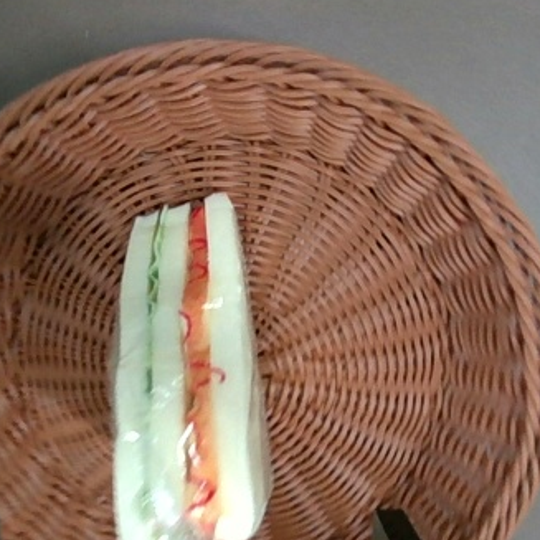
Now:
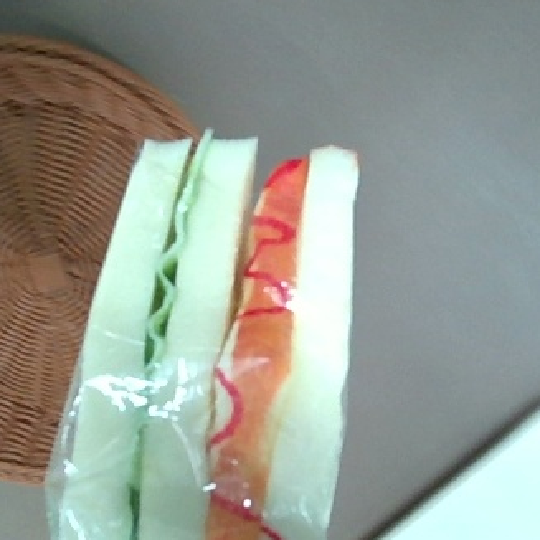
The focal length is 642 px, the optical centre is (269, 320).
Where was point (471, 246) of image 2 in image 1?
out of view
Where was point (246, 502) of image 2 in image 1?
moved
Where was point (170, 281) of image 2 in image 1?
moved
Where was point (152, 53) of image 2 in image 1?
[369, 57]
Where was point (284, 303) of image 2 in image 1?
moved
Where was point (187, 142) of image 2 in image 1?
moved
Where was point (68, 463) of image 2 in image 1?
moved
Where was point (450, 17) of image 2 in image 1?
out of view
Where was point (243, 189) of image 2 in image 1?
moved
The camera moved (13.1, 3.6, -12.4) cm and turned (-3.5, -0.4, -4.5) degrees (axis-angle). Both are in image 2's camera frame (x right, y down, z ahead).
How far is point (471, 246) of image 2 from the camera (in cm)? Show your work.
Match in image 1: out of view, so can't triangulate
Depth by eye ≈ 43.2 cm
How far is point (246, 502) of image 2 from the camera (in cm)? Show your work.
Match in image 1: it moved, so can't triangulate
Depth by eye ≈ 10.9 cm
